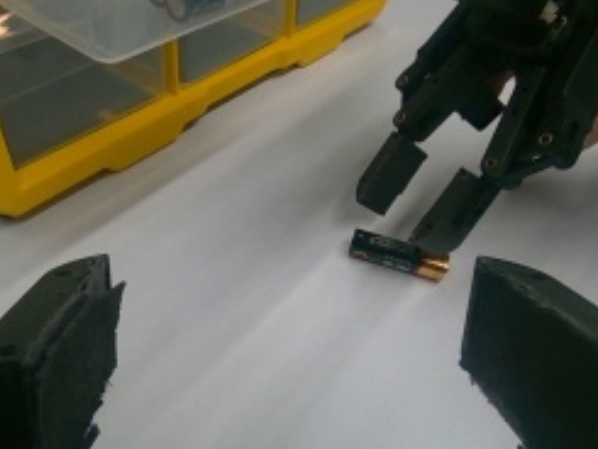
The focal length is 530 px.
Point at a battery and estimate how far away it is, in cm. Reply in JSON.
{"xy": [374, 250], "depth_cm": 27.1}
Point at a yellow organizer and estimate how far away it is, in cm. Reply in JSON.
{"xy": [45, 115], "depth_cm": 27.3}
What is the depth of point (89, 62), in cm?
28.0
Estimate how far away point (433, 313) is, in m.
0.255
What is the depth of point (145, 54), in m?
0.308
